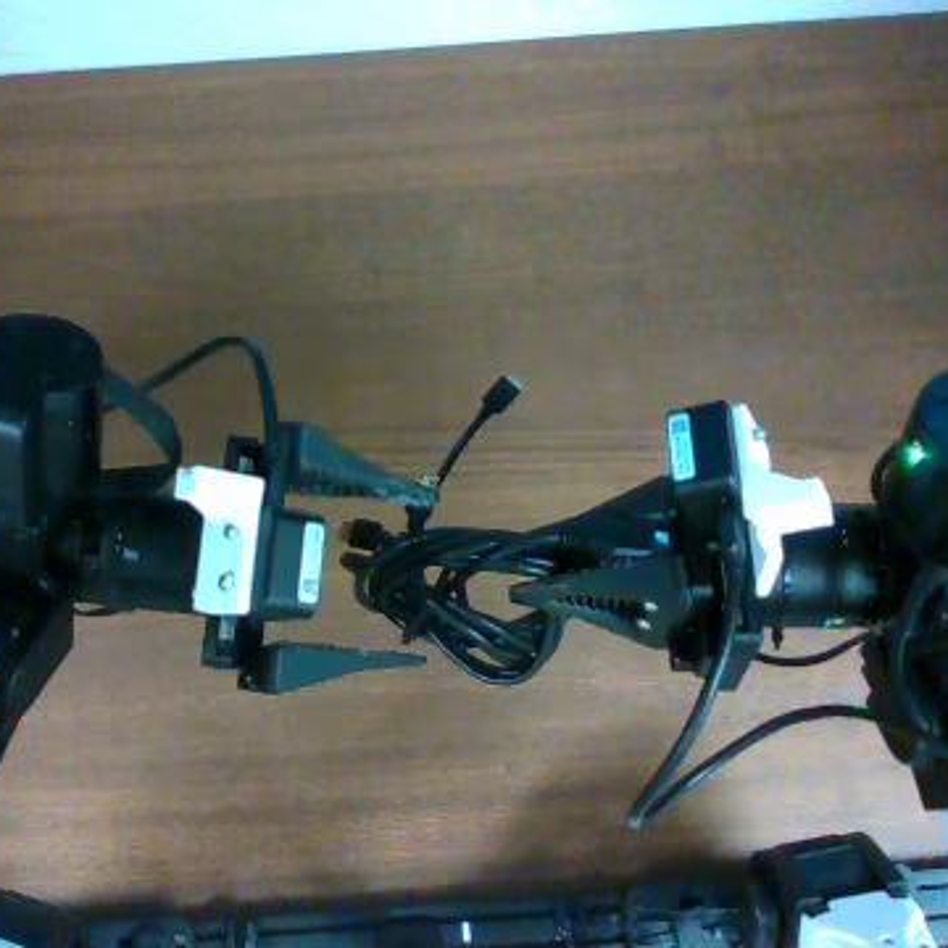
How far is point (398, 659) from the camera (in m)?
0.53
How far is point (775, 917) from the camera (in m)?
0.70
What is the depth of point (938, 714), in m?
0.47
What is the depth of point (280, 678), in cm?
50.4
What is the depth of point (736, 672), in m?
0.53
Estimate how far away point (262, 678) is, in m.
0.52
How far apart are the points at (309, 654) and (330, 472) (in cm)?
8.0
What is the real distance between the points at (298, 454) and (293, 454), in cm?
0.2
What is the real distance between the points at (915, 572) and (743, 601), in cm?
7.6
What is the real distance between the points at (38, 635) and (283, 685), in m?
0.10
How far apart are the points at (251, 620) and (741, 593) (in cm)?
21.6
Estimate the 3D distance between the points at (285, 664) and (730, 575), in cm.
19.5
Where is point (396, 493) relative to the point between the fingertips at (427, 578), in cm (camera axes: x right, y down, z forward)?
-1.4, -3.9, 0.9
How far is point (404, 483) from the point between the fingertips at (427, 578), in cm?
4.6
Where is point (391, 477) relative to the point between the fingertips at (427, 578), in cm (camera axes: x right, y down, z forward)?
-1.7, -4.6, -1.0
